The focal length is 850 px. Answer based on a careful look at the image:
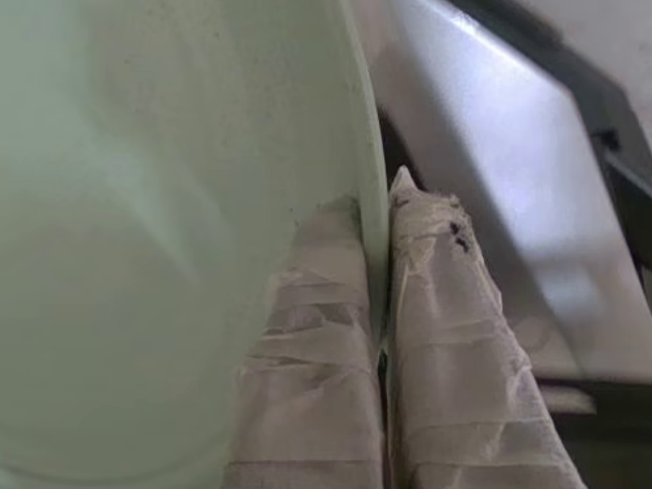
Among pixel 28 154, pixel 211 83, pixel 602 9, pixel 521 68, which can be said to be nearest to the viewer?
pixel 211 83

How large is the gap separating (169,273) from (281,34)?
0.062 metres

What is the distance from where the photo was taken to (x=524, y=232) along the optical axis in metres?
0.433

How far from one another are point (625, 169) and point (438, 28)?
0.119 m

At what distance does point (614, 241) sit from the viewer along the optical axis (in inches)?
17.14

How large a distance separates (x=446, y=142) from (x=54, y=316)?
10.65 inches

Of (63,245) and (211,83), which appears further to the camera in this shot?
(63,245)

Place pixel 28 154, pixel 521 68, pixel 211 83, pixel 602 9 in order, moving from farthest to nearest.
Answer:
pixel 602 9 > pixel 521 68 > pixel 28 154 > pixel 211 83

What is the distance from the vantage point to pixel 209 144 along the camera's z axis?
165 millimetres

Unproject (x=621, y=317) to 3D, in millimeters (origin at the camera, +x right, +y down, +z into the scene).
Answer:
(155, 39, 445)

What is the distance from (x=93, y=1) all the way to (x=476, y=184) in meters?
0.294

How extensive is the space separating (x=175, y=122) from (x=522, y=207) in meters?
0.293

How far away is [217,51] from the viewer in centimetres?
15.4

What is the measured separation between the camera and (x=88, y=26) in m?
0.166

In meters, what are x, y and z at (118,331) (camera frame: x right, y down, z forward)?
(-0.047, 0.020, 0.191)

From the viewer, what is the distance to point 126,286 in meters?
0.188

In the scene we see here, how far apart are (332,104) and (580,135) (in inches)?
12.23

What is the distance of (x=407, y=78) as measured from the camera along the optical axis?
1.377 ft

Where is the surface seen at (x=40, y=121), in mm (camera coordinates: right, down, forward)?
(-62, -26, 181)

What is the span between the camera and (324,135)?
0.146 m

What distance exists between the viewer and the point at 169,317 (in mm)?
185

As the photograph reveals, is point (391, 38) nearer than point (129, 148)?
No

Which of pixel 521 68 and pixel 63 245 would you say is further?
pixel 521 68
